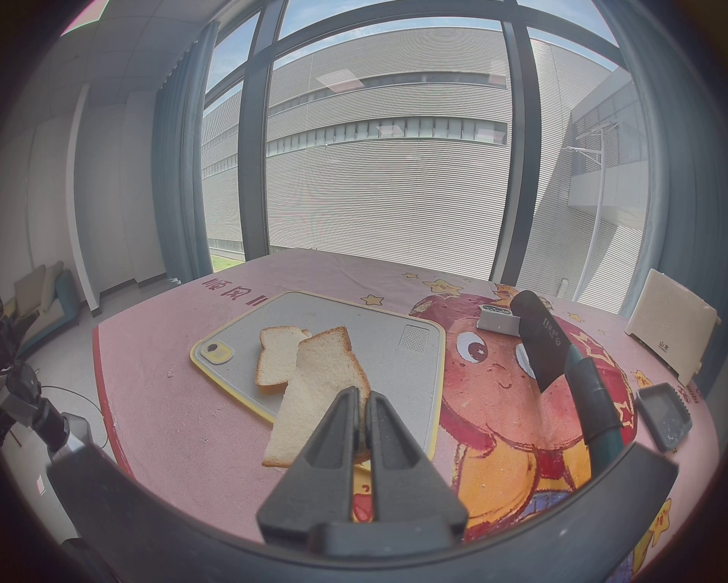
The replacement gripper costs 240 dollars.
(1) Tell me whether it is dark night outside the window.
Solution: No, it is bright daylight outside.
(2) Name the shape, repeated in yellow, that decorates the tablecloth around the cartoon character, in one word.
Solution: Stars
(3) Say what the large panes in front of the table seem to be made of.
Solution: Clear glass
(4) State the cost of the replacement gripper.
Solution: 240 dollars
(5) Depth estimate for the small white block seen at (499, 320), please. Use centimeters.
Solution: 24.3 centimeters or so.
